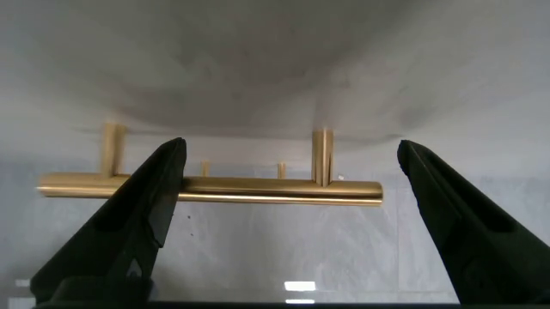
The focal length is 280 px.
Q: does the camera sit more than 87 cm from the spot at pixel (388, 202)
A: No.
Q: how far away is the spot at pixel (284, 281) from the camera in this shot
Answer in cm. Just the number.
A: 52.7
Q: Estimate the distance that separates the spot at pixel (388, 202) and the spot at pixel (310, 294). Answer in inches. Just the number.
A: 9.1
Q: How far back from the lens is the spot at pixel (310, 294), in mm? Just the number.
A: 528
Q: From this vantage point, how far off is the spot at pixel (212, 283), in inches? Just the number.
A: 20.4
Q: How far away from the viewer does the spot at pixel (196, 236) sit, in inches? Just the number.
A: 20.5
